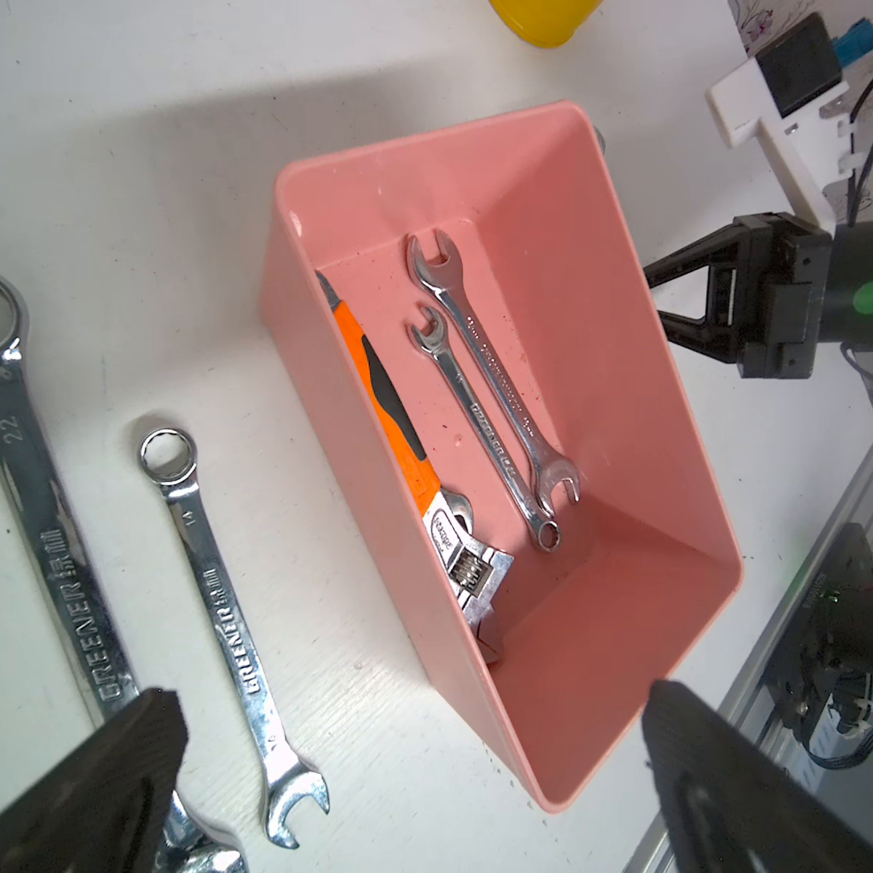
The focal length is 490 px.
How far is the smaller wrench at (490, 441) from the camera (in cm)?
27.5
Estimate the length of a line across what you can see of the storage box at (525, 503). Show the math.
Real size ≈ 23.4 cm
Edges: (399, 140), (610, 748)
Size in the image = √((610 − 399)² + (748 − 140)²) = 644 px
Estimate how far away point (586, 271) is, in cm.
24.9
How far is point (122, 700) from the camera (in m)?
0.185
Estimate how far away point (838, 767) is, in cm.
40.6
